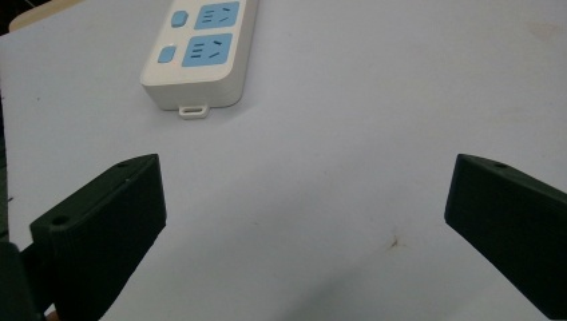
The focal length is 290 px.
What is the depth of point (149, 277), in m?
0.165
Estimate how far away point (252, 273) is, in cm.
15.8
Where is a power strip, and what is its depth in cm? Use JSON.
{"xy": [194, 74], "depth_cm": 20.2}
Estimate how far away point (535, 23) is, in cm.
21.8
